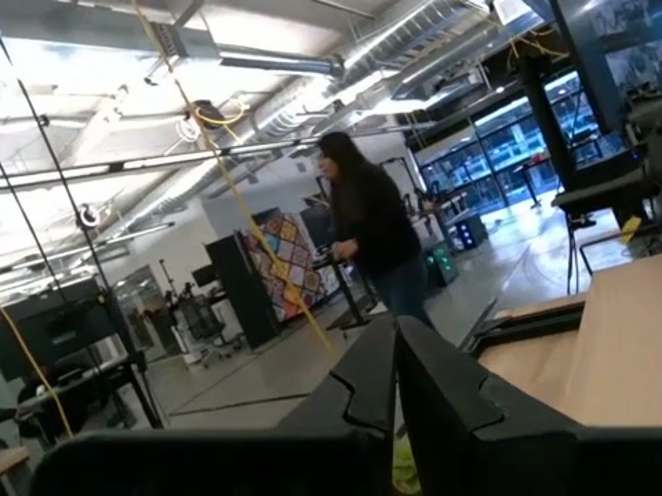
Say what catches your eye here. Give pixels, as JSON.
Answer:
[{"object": "person", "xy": [366, 228]}]

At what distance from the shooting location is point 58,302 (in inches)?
93.49

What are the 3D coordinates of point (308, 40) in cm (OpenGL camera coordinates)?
(-21.3, 198.0, -427.7)

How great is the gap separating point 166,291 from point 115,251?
716mm

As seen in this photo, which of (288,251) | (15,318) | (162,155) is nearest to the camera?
(15,318)

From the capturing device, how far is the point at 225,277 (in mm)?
4982

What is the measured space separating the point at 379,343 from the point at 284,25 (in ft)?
13.935

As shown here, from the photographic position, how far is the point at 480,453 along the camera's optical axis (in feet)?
0.185

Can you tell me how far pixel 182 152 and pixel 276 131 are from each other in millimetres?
1065

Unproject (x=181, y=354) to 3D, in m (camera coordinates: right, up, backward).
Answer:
(-1.654, -1.186, -4.995)

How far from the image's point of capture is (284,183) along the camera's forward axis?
17.533 ft

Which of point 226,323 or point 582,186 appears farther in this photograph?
point 226,323

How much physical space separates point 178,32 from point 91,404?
2.380 m

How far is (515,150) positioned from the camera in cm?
478.9

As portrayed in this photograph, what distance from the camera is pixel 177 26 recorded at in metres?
2.997

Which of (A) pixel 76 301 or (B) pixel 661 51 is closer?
(B) pixel 661 51

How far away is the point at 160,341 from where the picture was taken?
4.972 meters

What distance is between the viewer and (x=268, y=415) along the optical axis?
138.00 inches
